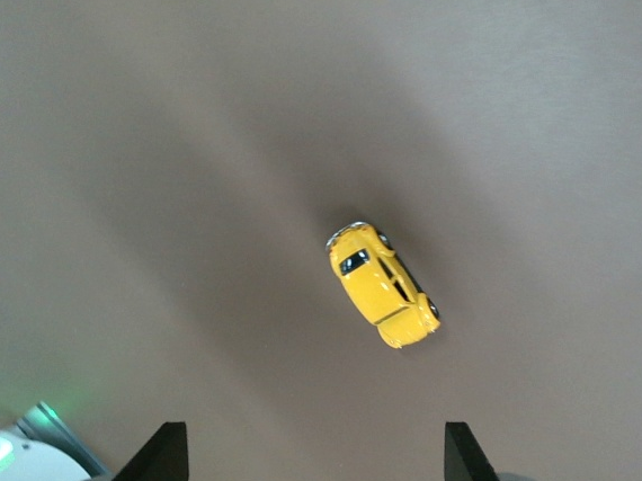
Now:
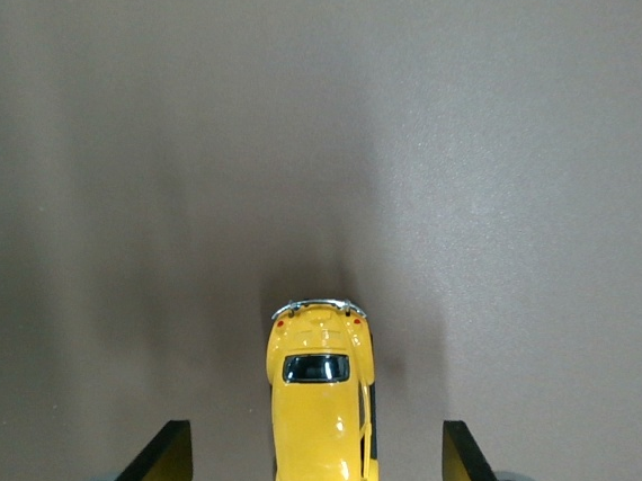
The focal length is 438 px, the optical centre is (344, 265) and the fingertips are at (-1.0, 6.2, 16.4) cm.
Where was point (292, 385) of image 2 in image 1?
[347, 275]
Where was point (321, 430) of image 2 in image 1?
[374, 289]
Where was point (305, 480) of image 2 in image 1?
[383, 316]
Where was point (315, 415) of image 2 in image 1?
[366, 283]
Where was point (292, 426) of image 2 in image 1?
[359, 293]
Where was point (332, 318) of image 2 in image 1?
[352, 234]
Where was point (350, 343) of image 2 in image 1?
[365, 241]
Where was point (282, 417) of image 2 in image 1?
[352, 292]
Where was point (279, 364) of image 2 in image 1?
[338, 268]
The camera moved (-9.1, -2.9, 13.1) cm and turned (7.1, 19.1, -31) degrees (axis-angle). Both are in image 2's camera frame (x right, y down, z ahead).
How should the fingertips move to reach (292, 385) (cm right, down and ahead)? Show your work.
In image 1: (347, 275)
Lens distortion: small
Corrected for the turn = (347, 275) rotated by (-7.1, -19.1, 31) degrees = (181, 289)
Shift in x = 181 − 292 = -111 px
Pixels from centre = 181 − 344 = -163 px
Depth = (focal length × move right − pixels from centre × move ahead) / shift = (438 × (-9.1) − (-163) × 13.1) / (-111) = (-3985.8 − (-2135.3)) / (-111) = -1850.5 / (-111) = 16.7 cm
Right of the camera = (x − centre x) × depth / focal length = (292 − 344) × 16.7 / 438 = -2.0 cm
Down from the camera = (y − centre y) × depth / focal length = (385 − 265) × 16.7 / 438 = 4.6 cm
Offset = (right, down, depth) − fingertips = (-2.0, 4.6, 16.7) − (-1.0, 6.2, 16.4) = (-1.0, -1.6, 0.3) cm
Between the fingers? maybe
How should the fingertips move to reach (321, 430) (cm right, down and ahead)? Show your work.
In image 1: (374, 289)
Lens distortion: small
Corrected for the turn = (374, 289) rotated by (-7.1, -19.1, 31) degrees = (199, 316)
Shift in x = 199 − 321 = -122 px
Pixels from centre = 199 − 344 = -145 px
Depth = (focal length × move right − pixels from centre × move ahead) / shift = (438 × (-9.1) − (-145) × 13.1) / (-122) = (-3985.8 − (-1899.5)) / (-122) = -2086.3 / (-122) = 17.1 cm
Right of the camera = (x − centre x) × depth / focal length = (321 − 344) × 17.1 / 438 = -0.9 cm
Down from the camera = (y − centre y) × depth / focal length = (430 − 265) × 17.1 / 438 = 6.4 cm
Offset = (right, down, depth) − fingertips = (-0.9, 6.4, 17.1) − (-1.0, 6.2, 16.4) = (0.1, 0.2, 0.7) cm
Between the fingers? maybe
